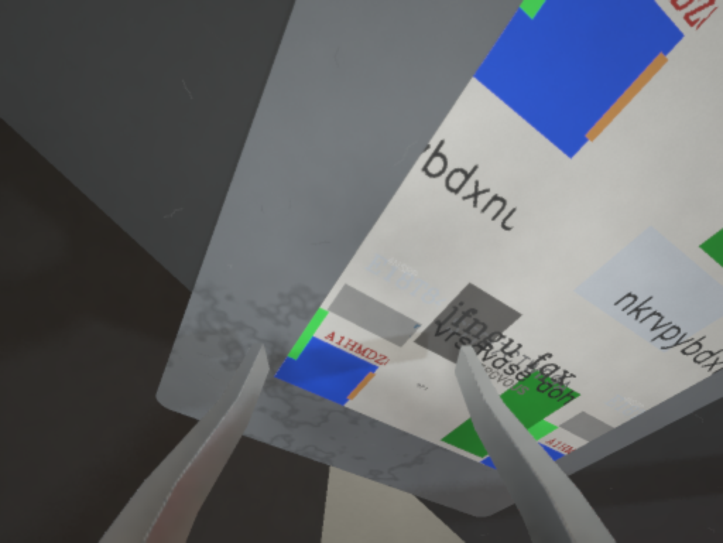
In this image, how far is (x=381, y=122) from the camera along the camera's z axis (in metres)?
0.10

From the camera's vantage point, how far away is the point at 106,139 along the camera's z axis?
0.10 meters

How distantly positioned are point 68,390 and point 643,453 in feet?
1.87

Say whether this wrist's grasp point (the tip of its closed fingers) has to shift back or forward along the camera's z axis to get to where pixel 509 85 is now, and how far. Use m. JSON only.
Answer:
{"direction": "back", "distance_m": 0.043}

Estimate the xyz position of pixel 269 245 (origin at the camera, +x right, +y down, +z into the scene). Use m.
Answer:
(-0.042, -0.012, 0.121)

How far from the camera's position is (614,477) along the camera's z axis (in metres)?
0.21

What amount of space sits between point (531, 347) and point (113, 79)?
21.8 centimetres

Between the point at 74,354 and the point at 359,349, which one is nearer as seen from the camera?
the point at 359,349

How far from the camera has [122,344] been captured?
38.8cm

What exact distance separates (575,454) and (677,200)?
0.602ft

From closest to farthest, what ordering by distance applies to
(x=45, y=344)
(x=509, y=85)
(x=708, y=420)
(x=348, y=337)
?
(x=509, y=85), (x=348, y=337), (x=708, y=420), (x=45, y=344)

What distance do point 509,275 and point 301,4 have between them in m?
0.13

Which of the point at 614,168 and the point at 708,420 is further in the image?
the point at 708,420

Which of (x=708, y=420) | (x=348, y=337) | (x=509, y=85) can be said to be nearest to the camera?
(x=509, y=85)

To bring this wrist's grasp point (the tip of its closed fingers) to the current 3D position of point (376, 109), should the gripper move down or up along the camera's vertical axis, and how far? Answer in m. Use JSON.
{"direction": "up", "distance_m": 0.102}

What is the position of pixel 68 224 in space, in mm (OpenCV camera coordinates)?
(-445, -72, 403)

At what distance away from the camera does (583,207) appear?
0.358ft

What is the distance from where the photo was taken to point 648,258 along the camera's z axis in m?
0.12

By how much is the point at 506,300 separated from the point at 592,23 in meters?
0.10

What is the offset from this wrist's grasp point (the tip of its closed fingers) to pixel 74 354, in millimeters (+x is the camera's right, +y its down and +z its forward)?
(-367, 62, 205)

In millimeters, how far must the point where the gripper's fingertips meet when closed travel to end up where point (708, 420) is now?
234

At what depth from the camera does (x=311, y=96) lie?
0.09 m

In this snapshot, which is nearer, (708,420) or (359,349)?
(359,349)

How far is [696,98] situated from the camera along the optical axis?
9.1cm

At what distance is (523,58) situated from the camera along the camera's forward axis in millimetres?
87

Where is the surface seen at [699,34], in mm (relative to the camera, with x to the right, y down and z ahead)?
(106, -74, 83)

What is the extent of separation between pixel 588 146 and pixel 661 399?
170mm
